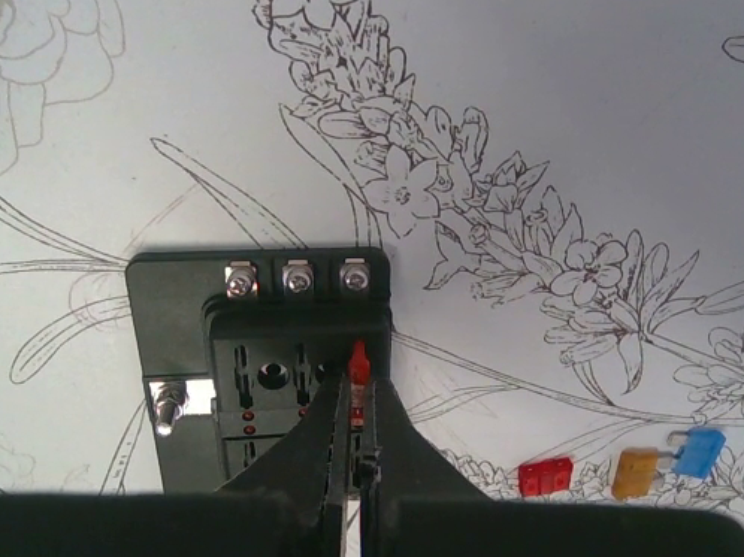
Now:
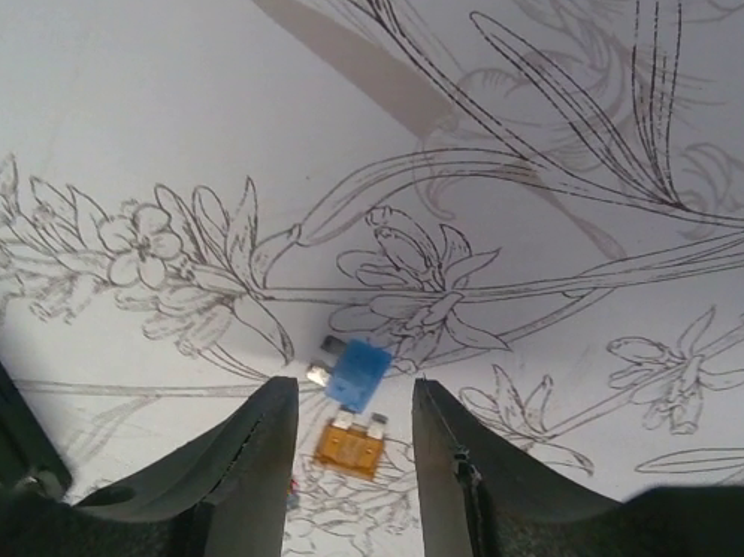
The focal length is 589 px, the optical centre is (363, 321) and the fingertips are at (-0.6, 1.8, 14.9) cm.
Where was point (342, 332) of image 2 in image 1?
[678, 382]
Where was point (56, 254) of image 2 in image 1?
[523, 251]
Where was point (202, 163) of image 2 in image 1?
[676, 228]
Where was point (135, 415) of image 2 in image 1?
[489, 396]
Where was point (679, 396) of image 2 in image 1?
out of view
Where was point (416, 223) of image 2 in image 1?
out of view
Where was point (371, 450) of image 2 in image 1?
[644, 474]
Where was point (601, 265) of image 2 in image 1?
out of view
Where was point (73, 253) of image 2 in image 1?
[538, 255]
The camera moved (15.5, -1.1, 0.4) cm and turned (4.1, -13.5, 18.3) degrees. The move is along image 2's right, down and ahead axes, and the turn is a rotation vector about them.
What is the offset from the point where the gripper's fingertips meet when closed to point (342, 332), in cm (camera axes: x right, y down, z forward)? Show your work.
Same point in image 1: (678, 382)
Lens distortion: small
Corrected for the turn = (678, 382) rotated by (-4.1, 13.5, -18.3) degrees = (898, 293)
Parallax in x = 898 − 342 = 556 px
Pixels from centre = 898 − 363 = 535 px
Depth = (focal length × move right − pixels from centre × move ahead) / parallax = (589 × 15.5 − 535 × 0.4) / 556 = (9129.5 − 214) / 556 = 8915.5 / 556 = 16.0 cm
Right of the camera = (x − centre x) × depth / focal length = (342 − 363) × 16.0 / 589 = -0.6 cm
Down from the camera = (y − centre y) × depth / focal length = (332 − 321) × 16.0 / 589 = 0.3 cm
Offset = (right, down, depth) − fingertips = (-0.6, 0.3, 16.0) − (-0.6, 1.8, 14.9) = (0.0, -1.5, 1.1) cm
Would closing now pinch that exact spot? no
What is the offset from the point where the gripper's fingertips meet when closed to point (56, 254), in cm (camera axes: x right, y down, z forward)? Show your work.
Same point in image 1: (523, 251)
Lens distortion: small
Corrected for the turn = (523, 251) rotated by (-4.1, 13.5, -18.3) degrees = (653, 215)
Parallax in x = 653 − 56 = 597 px
Pixels from centre = 653 − 363 = 290 px
Depth = (focal length × move right − pixels from centre × move ahead) / parallax = (589 × 15.5 − 290 × 0.4) / 597 = (9129.5 − 116) / 597 = 9013.5 / 597 = 15.1 cm
Right of the camera = (x − centre x) × depth / focal length = (56 − 363) × 15.1 / 589 = -7.9 cm
Down from the camera = (y − centre y) × depth / focal length = (254 − 321) × 15.1 / 589 = -1.7 cm
Offset = (right, down, depth) − fingertips = (-7.9, -1.7, 15.1) − (-0.6, 1.8, 14.9) = (-7.3, -3.5, 0.2) cm
Would closing now pinch that exact spot? no
